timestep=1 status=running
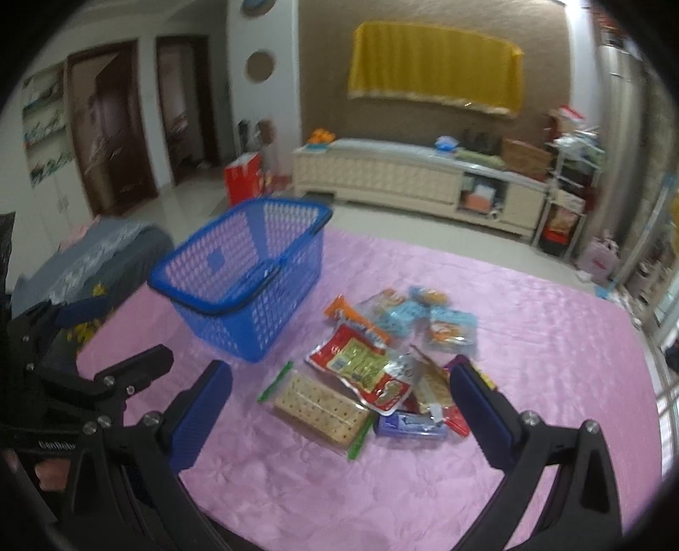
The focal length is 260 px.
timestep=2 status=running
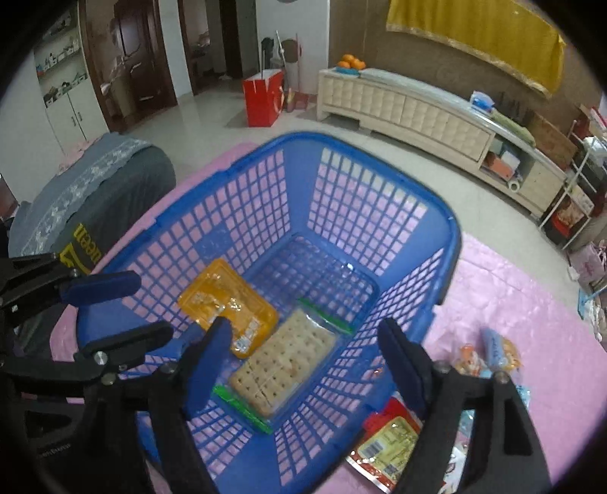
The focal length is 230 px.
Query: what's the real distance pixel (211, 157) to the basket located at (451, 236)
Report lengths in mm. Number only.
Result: 1351
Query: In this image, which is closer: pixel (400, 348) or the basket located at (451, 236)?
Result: pixel (400, 348)
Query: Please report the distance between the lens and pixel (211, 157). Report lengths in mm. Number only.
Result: 1183
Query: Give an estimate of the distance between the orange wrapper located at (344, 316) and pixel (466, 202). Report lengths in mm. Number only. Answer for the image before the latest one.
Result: 1458
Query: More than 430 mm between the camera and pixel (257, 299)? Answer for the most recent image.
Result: no
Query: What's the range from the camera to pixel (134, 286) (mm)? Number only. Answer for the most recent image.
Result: 127
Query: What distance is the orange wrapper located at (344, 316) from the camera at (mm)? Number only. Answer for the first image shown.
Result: 359
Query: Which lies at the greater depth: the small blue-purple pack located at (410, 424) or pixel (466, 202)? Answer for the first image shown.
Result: pixel (466, 202)
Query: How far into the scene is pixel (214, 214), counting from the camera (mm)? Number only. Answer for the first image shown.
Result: 1696
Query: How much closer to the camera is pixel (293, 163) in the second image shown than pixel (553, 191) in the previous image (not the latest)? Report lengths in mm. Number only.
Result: 877
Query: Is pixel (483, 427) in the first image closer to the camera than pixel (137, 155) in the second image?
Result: yes
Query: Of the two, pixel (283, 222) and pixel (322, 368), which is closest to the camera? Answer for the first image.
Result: pixel (322, 368)
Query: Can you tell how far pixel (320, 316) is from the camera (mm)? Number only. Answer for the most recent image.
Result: 235
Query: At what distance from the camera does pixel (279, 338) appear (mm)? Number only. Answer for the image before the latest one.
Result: 353
